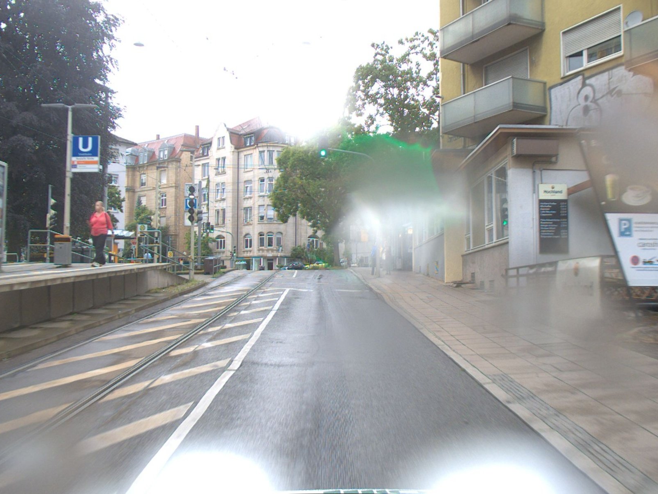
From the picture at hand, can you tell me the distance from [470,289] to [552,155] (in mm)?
5078

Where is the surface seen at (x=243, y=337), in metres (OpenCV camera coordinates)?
(-1.34, 1.35, 10.46)

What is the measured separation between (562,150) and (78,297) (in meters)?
13.0

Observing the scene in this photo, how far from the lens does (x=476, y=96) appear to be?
76.1 ft

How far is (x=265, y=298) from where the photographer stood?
1830 cm

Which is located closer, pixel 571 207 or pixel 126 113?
pixel 571 207

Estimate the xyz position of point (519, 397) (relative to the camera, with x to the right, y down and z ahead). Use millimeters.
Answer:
(1903, 1428, 6612)

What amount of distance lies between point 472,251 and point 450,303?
759cm

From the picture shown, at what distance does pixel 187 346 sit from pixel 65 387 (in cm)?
292

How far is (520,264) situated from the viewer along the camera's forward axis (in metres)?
18.1

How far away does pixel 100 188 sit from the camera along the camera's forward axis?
40.8 metres

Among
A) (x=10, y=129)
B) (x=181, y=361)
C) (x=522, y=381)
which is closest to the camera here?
(x=522, y=381)

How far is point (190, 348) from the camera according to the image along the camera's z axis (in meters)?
9.21

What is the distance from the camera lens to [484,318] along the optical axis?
13219 mm

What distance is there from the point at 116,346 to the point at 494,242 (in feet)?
46.6

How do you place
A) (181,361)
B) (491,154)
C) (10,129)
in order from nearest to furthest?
(181,361), (491,154), (10,129)

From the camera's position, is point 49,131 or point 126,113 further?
point 126,113

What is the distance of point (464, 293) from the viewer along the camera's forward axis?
787 inches

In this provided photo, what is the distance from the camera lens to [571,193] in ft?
59.7

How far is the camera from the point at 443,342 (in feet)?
34.6

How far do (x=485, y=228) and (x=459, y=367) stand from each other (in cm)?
1780

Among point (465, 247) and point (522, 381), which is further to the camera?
point (465, 247)

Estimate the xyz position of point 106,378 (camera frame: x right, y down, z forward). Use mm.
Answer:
(-2335, 1311, 7034)
